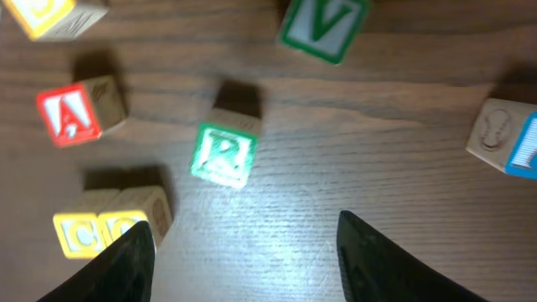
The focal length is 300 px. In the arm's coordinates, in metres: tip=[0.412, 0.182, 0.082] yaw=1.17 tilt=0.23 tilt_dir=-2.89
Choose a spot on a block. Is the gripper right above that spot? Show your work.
Block: at (327, 10)
Where the gripper would land: (259, 156)
Offset right in the image ~ 0.031 m
Offset up in the image ~ 0.076 m
Image right, in the arm's axes = (cos(yaw), sin(yaw)) = (cos(1.17), sin(1.17)) = (0.390, 0.921)
Image up, in the arm's axes = (-sin(yaw), cos(yaw)) = (-0.921, 0.390)
Move = offset right * image right + offset up * image up = 0.031 * (0.390, 0.921) + 0.076 * (-0.921, 0.390) = (-0.058, 0.058) m
New position = tip + move = (0.412, 0.182) + (-0.058, 0.058) = (0.354, 0.240) m
Length of the move = sqrt((-0.058)**2 + 0.058**2) = 0.082 m
Lined up (within 0.02 m)? 0.082 >= 0.02, so no
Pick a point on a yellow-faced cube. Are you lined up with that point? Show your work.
Yellow-faced cube: at (78, 228)
Where the gripper would land: (259, 156)
Offset right in the image ~ -0.103 m
Offset up in the image ~ -0.041 m
Image right, in the arm's axes = (cos(yaw), sin(yaw)) = (cos(1.17), sin(1.17)) = (0.390, 0.921)
Image up, in the arm's axes = (-sin(yaw), cos(yaw)) = (-0.921, 0.390)
Move = offset right * image right + offset up * image up = -0.103 * (0.390, 0.921) + (-0.041) * (-0.921, 0.390) = (-0.002, -0.111) m
New position = tip + move = (0.412, 0.182) + (-0.002, -0.111) = (0.410, 0.071) m
Length of the move = sqrt((-0.002)**2 + (-0.111)**2) = 0.111 m
Lined up (within 0.02 m)? 0.111 >= 0.02, so no
